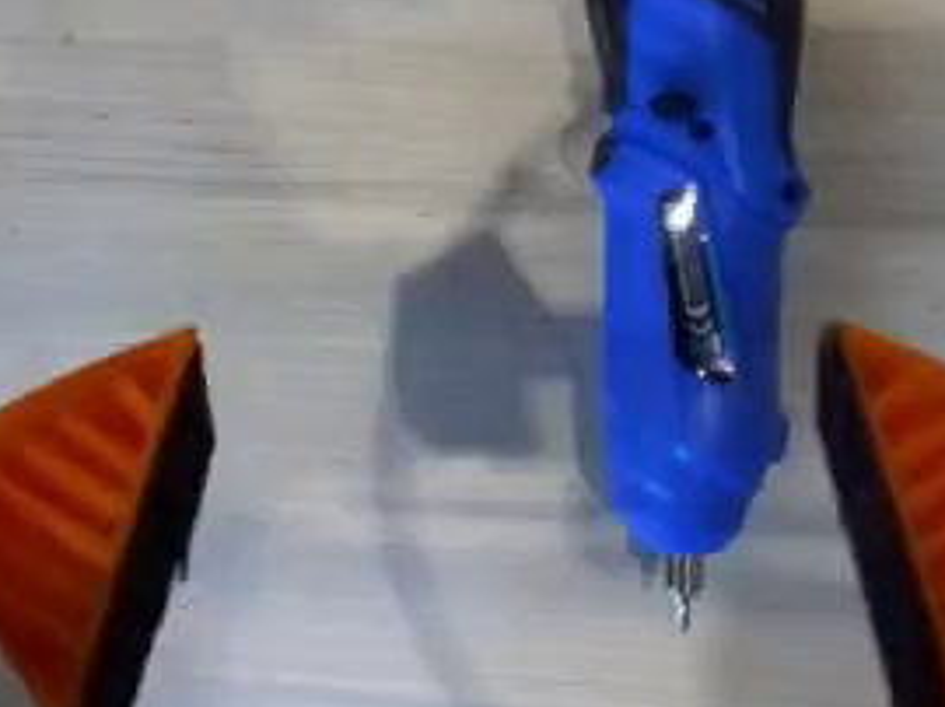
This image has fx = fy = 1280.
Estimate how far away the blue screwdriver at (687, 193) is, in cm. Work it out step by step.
True size ≈ 5.3 cm
Edges: (600, 195), (806, 191)
Size in pixels = √((806 - 600)² + (195 - 191)²) = 206 px
Depth = focal length · true size / size in pixels = 1280 · 5.3 / 206 = 32.9 cm
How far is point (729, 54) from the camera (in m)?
0.318
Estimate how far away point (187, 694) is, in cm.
39.0
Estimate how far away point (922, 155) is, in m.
0.353
